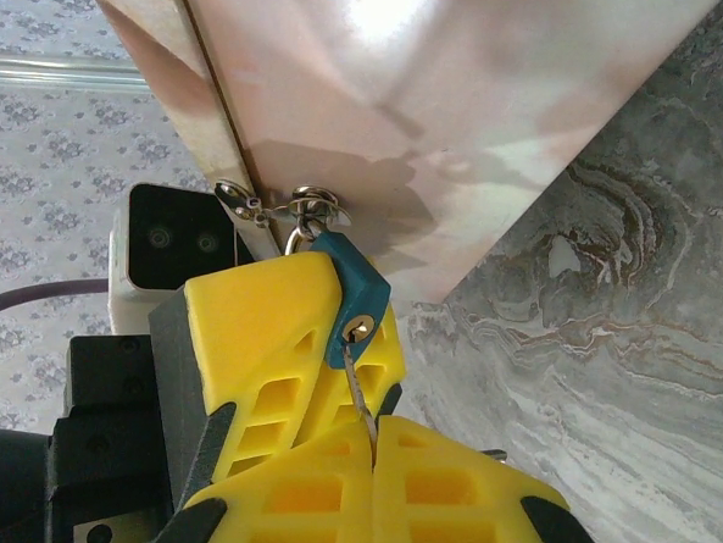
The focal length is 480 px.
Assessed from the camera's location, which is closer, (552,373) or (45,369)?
(552,373)

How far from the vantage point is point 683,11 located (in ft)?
0.209

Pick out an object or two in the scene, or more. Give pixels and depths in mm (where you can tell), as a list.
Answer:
- padlock (356, 292): 105 mm
- key (360, 399)
- pink tin (463, 118): 92 mm

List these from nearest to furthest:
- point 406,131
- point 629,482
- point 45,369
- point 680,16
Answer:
point 680,16 → point 406,131 → point 629,482 → point 45,369

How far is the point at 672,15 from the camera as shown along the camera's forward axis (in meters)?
0.065

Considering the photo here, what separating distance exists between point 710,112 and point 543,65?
0.304 ft

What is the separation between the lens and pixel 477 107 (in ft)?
0.290

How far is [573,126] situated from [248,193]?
0.260 ft

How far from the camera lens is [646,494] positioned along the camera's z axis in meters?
0.162

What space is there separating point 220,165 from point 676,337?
145 millimetres

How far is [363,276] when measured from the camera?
105mm

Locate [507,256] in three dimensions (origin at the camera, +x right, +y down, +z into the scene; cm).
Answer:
(7.7, -0.8, 24.8)

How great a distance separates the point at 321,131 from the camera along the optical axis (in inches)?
3.95

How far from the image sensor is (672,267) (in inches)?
5.87

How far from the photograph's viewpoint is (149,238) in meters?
0.171

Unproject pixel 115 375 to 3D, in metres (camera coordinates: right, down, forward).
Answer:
(-0.075, 0.031, 0.145)

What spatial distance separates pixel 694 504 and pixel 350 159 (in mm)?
147

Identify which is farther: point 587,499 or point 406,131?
point 587,499
